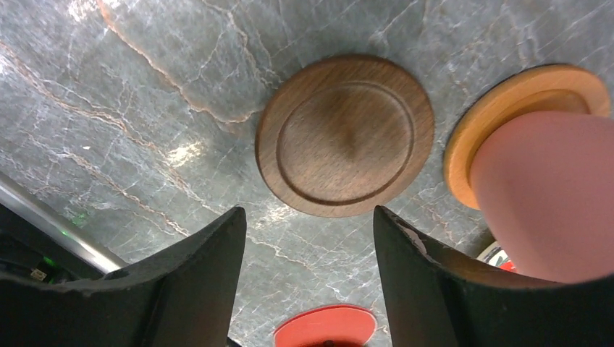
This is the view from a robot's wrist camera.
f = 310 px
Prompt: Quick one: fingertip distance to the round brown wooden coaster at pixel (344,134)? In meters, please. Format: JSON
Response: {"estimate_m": 0.042}

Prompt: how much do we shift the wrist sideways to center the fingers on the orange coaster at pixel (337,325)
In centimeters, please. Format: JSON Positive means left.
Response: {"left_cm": -2.3}

